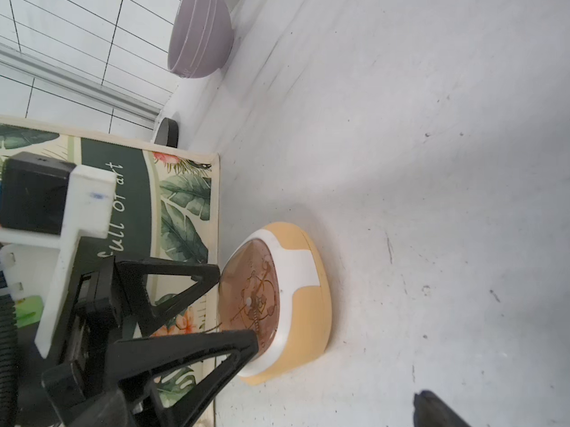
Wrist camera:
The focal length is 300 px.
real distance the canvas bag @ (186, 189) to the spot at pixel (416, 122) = 10.1 inches
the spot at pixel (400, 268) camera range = 6.4 inches
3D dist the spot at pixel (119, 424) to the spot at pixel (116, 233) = 8.9 inches
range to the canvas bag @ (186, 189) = 13.7 inches
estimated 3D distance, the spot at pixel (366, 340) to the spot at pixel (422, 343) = 1.3 inches
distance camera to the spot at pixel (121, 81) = 28.2 inches
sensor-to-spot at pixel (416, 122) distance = 6.9 inches
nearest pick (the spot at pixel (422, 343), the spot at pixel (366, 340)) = the spot at pixel (422, 343)
